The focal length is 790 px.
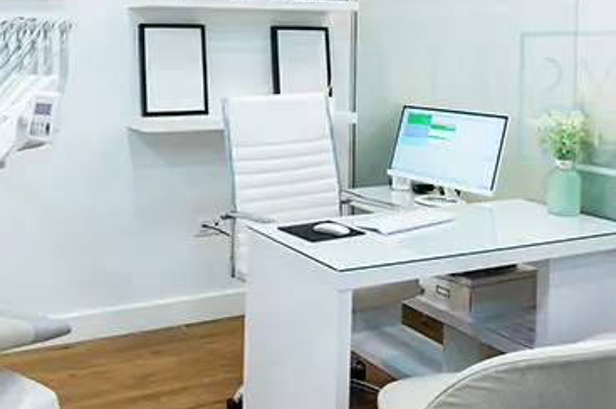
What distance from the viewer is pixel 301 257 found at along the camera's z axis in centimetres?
223

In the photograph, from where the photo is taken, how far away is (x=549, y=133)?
2.88m

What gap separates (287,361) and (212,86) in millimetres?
1760

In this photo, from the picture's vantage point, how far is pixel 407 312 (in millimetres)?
3992

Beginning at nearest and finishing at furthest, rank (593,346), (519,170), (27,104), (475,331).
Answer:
(593,346) → (27,104) → (475,331) → (519,170)

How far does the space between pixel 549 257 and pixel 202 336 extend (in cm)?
176

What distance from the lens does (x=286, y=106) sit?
317cm

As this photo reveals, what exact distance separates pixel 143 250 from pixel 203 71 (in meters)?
0.89

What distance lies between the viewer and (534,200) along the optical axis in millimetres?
3189

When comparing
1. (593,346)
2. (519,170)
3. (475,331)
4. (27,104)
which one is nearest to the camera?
(593,346)

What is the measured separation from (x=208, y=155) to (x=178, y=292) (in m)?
0.68

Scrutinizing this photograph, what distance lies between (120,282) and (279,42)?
1391 mm

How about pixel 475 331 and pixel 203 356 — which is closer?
pixel 475 331

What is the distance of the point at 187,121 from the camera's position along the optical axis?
137 inches

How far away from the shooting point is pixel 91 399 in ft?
9.74

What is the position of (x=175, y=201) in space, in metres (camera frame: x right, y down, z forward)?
(-0.64, -0.01, 3.73)

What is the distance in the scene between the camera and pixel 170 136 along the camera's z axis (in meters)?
3.65

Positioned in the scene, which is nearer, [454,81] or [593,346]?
[593,346]

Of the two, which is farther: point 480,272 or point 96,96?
point 96,96

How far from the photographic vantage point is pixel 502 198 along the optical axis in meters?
3.34

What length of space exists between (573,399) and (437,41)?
7.48ft

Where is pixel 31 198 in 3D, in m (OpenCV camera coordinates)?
(-1.21, -0.02, 3.32)

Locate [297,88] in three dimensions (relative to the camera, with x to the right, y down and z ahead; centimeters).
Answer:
(-6, -58, 394)
